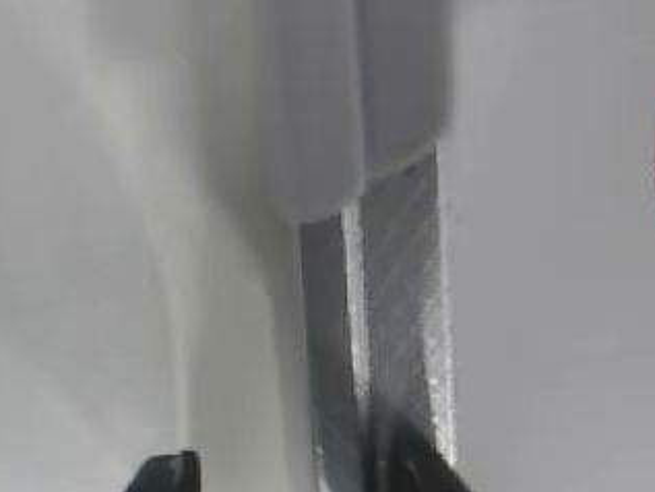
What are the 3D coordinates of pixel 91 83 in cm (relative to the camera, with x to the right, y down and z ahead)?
(-2.6, -1.8, 11.1)

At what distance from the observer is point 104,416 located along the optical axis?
12.4cm

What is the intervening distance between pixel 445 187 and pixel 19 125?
0.047 metres

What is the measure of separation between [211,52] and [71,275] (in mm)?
31

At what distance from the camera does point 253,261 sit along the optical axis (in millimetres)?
117

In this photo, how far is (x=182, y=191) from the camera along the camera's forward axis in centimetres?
11.5

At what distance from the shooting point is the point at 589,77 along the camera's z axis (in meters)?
0.107

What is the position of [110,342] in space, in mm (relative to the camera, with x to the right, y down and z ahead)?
(-26, 12, 120)

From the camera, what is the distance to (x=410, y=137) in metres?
0.108

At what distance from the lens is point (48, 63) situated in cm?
10.9

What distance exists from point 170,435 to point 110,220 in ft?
0.094

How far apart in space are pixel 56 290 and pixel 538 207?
0.183ft

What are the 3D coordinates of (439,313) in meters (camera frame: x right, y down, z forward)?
(0.013, 0.008, 0.114)

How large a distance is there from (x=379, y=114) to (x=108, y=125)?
0.030m

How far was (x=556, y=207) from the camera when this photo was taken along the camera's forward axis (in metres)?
0.111

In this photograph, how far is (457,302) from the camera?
0.114 meters

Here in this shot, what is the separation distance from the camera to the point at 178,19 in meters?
0.109
